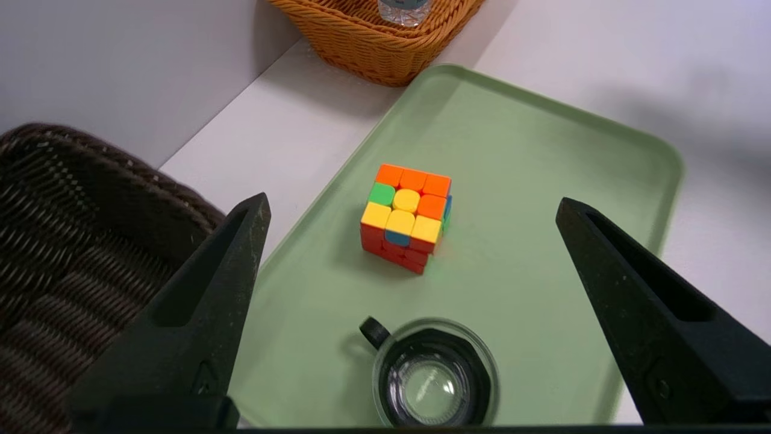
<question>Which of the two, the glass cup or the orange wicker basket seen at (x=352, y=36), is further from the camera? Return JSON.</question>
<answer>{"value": "orange wicker basket"}</answer>
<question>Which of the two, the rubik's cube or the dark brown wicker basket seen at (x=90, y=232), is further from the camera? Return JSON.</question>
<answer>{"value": "dark brown wicker basket"}</answer>
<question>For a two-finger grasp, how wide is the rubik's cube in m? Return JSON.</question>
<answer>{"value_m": 0.059}</answer>
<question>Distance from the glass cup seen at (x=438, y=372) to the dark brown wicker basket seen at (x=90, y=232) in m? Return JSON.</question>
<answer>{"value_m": 0.303}</answer>
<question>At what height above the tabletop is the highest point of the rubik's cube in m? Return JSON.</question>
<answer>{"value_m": 0.060}</answer>
